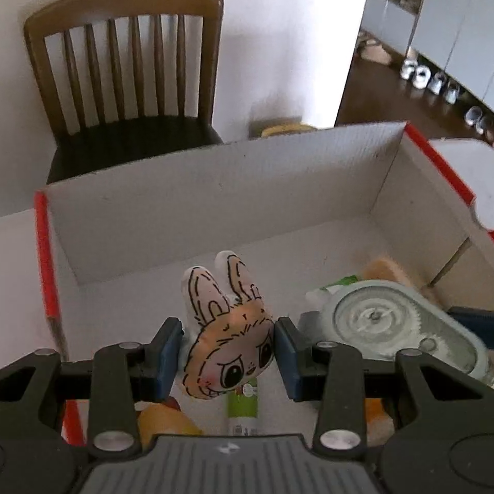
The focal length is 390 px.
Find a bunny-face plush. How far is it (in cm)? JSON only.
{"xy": [232, 348], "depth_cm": 13.6}
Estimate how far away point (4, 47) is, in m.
0.71
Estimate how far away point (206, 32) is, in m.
0.80
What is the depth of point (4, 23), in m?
0.67
